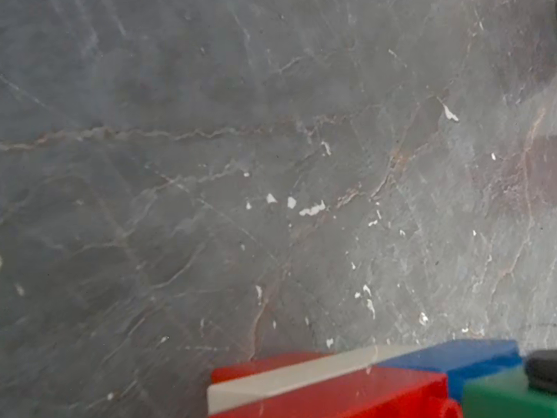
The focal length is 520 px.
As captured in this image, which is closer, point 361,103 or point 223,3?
point 223,3

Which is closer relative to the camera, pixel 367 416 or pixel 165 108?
pixel 367 416

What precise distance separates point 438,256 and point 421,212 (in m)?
0.022

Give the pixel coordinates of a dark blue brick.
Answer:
[452,361]

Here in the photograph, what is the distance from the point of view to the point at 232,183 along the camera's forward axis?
5.82 inches

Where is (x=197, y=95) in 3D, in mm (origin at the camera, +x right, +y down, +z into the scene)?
(-21, -29, 143)

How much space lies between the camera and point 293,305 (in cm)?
15.9

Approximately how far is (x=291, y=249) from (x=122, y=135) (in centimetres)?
6.1

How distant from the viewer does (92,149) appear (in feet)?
0.394

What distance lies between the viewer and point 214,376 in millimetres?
133

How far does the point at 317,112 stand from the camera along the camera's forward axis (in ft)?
0.590

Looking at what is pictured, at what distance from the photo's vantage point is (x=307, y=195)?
17.0 cm

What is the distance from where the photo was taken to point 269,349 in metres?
0.150

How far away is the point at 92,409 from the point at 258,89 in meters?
0.093

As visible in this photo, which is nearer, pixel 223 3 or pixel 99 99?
pixel 99 99

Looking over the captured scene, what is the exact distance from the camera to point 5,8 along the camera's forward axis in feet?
0.364

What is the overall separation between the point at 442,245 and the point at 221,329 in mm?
133

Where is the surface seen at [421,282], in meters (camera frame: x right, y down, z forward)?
(0.062, 0.029, 0.216)
